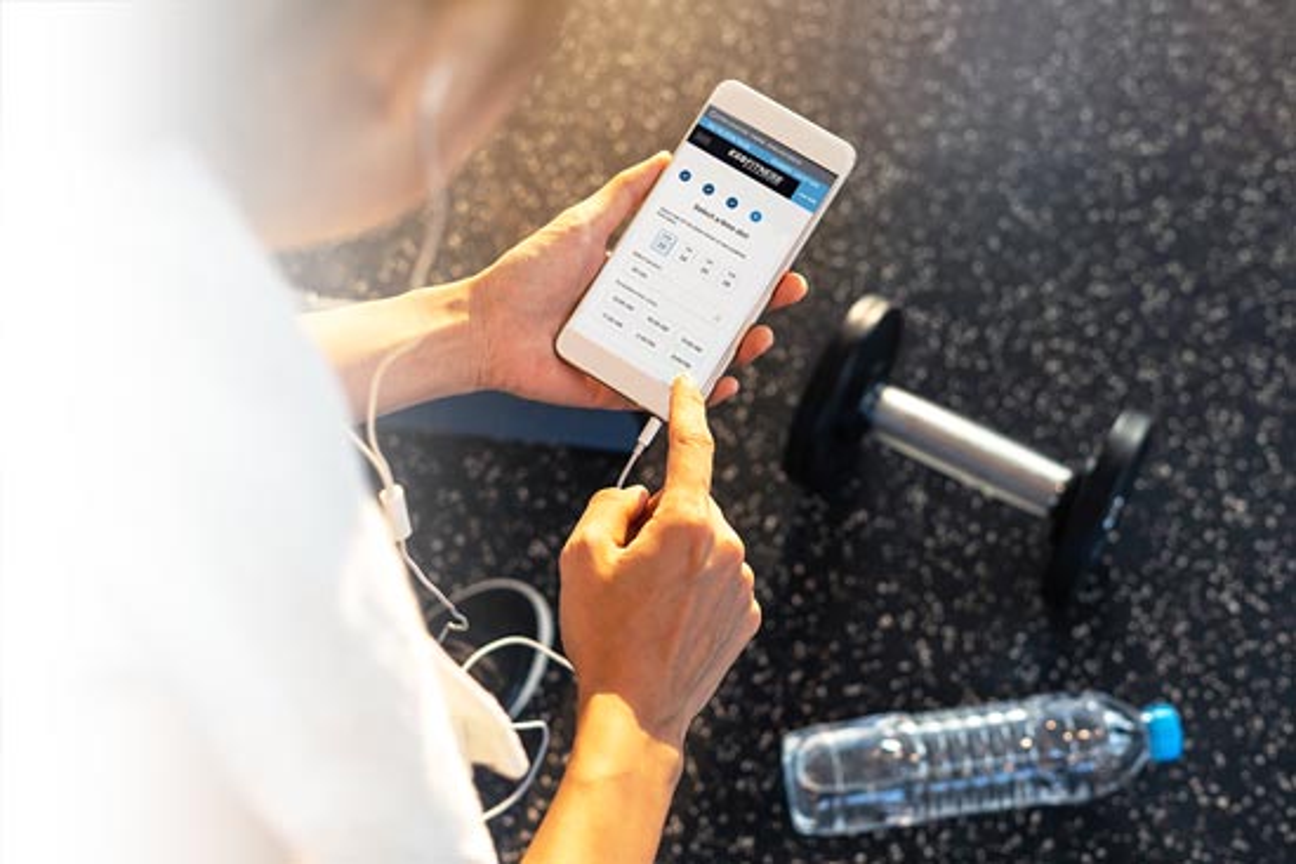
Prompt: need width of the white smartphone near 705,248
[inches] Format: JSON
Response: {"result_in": 2.9}

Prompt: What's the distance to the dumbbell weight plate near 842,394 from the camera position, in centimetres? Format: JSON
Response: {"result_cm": 124.4}

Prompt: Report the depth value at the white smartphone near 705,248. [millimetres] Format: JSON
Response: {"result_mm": 1092}

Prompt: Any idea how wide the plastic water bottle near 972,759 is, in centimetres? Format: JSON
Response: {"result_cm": 5.5}

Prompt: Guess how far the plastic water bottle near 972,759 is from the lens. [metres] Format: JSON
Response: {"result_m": 1.259}

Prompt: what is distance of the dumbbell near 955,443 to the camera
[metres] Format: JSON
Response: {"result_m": 1.275}

